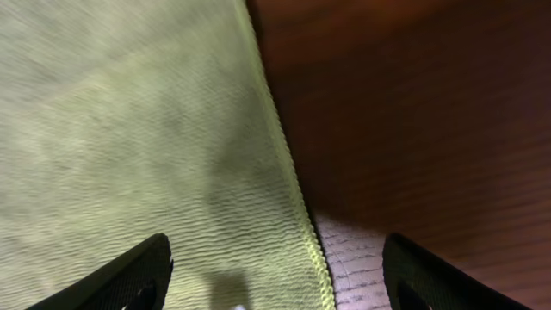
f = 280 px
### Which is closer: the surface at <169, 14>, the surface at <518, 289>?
the surface at <518, 289>

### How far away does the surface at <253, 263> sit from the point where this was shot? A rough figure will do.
about 0.12 meters

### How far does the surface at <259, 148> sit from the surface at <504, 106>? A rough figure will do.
about 0.09 meters

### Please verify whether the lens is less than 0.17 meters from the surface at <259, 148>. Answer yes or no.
yes

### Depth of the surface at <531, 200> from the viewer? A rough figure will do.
about 0.10 meters

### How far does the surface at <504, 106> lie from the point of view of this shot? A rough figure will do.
about 0.09 meters

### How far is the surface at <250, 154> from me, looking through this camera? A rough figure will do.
about 0.12 meters

